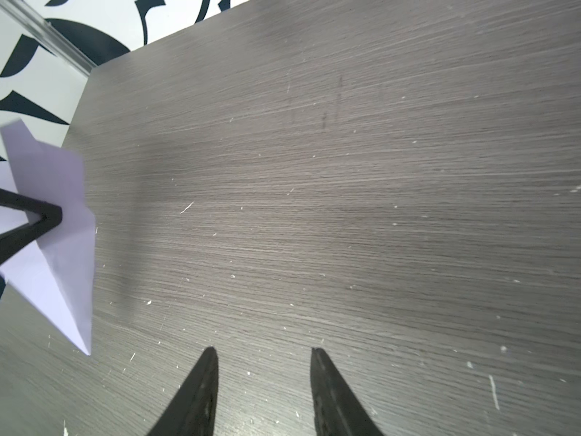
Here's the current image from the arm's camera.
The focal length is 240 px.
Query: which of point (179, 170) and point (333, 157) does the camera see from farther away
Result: point (179, 170)
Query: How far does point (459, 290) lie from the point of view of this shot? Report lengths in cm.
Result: approx. 18.3 cm
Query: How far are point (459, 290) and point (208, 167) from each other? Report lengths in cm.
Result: approx. 27.7 cm
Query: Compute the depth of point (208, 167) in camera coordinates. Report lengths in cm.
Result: approx. 30.7 cm
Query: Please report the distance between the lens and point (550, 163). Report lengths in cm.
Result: approx. 18.9 cm
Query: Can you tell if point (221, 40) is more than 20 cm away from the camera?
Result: yes
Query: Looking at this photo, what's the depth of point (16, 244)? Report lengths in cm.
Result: approx. 17.0 cm
